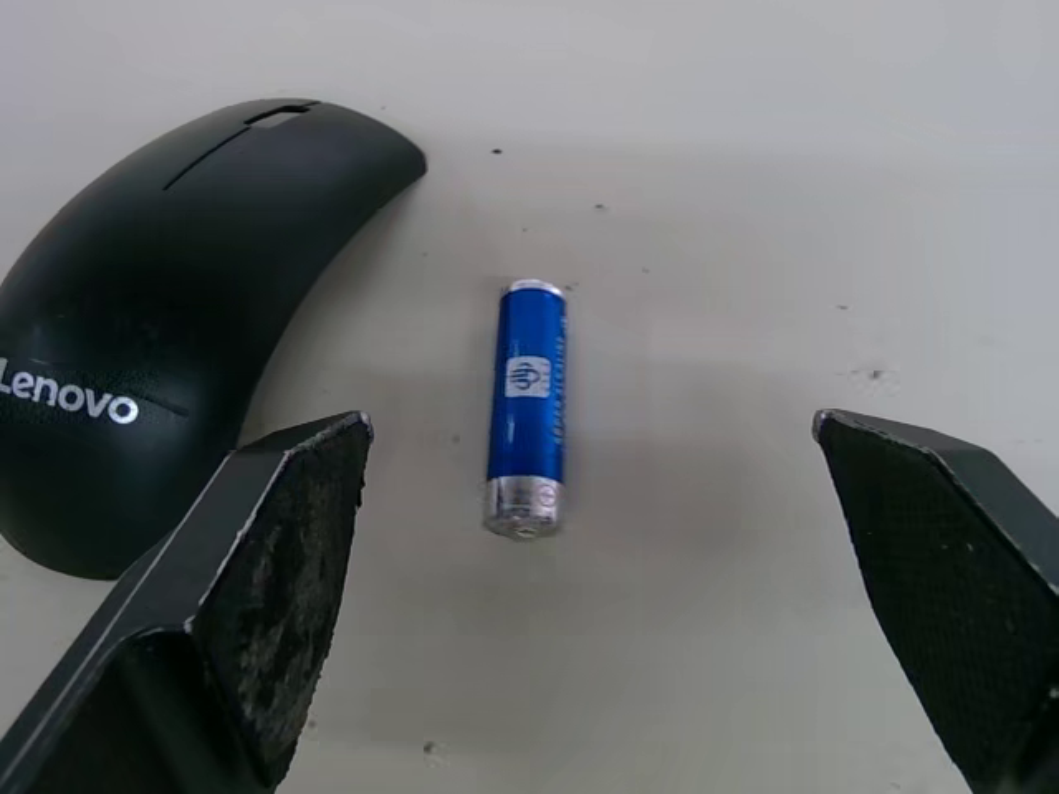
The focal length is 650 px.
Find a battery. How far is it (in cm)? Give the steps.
Position in the image: (530, 407)
Edge pixels: (492, 407), (564, 411)
Size in the image = √((564 - 492)² + (411 - 407)²) = 72 px
Real size ≈ 1.4 cm
Depth = focal length × real size / size in the image = 650 × 1.4 / 72 = 12.6 cm
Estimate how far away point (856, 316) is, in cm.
13.2
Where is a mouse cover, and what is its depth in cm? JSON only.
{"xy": [158, 315], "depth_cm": 11.1}
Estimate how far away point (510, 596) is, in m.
0.106
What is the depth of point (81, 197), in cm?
12.7
